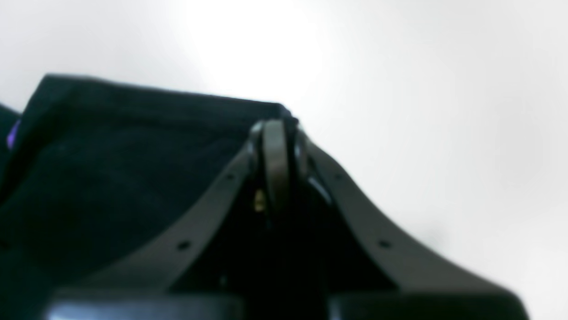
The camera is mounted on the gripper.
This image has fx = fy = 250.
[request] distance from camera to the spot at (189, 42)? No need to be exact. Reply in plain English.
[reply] Looks like 16cm.
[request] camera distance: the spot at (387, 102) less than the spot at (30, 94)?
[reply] yes
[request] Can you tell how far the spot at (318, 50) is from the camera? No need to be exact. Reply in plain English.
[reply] 14cm from the camera.
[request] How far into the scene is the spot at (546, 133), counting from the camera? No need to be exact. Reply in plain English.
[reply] It's about 12cm away.
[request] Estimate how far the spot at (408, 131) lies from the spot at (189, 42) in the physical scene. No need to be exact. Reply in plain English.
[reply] Approximately 15cm.
